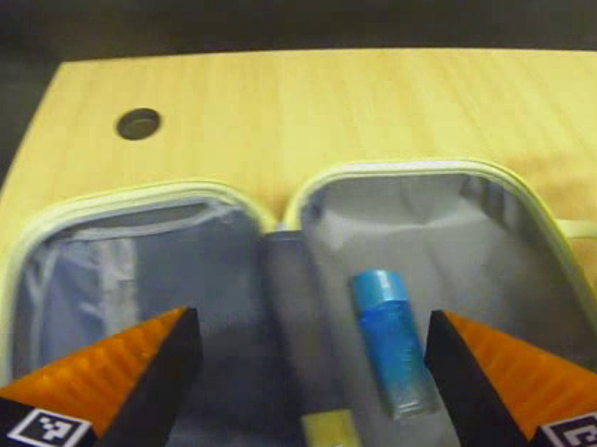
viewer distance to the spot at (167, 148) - 50.6 centimetres
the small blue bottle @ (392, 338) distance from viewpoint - 34.1 centimetres
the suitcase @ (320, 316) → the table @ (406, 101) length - 37.7 centimetres
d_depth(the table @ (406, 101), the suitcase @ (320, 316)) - 24.7 centimetres
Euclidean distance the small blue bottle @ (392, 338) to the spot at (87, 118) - 45.5 centimetres
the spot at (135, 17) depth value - 49.6 centimetres
